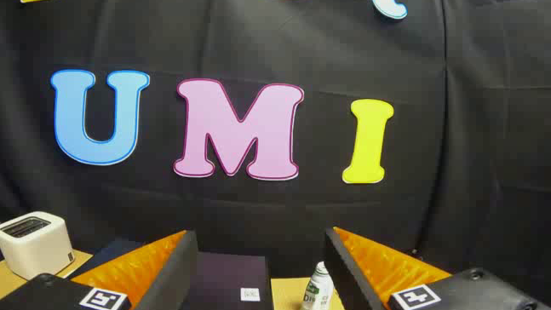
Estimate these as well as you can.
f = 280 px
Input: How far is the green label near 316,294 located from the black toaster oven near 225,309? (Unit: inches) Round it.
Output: Roughly 9 in
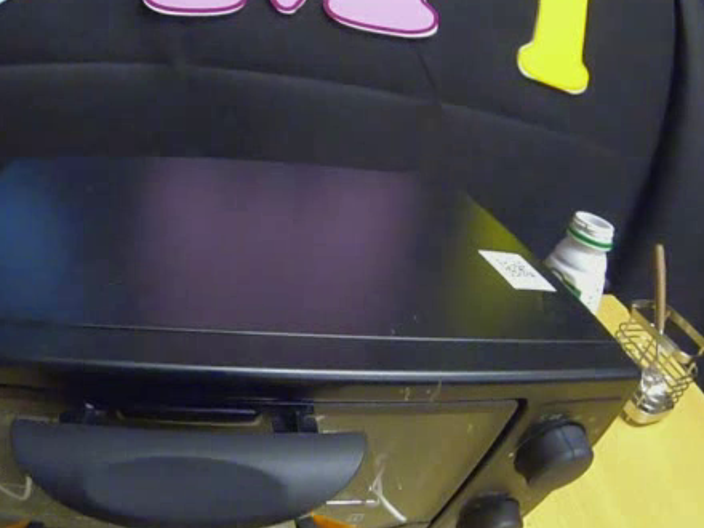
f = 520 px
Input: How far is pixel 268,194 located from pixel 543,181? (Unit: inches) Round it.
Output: Roughly 28 in
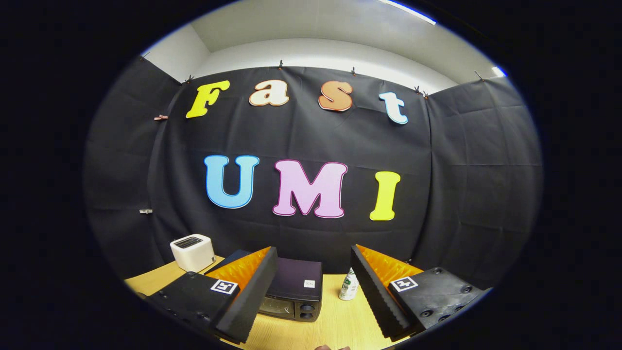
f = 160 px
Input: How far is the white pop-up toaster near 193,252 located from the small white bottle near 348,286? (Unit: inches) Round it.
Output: Roughly 25 in
